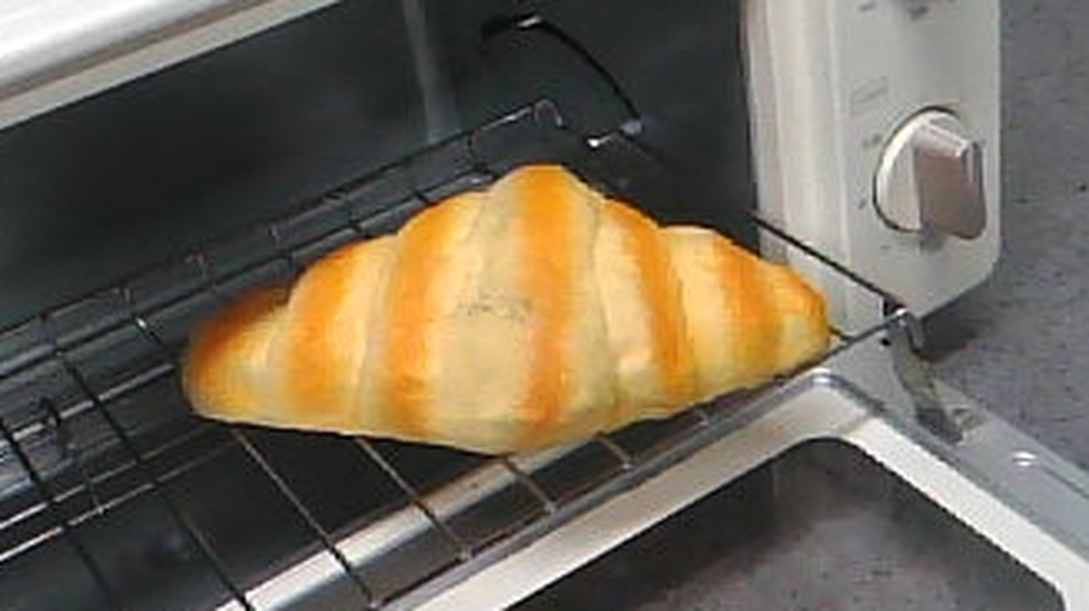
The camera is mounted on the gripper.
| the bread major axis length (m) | 0.139 |
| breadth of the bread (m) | 0.066 |
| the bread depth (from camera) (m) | 0.370 |
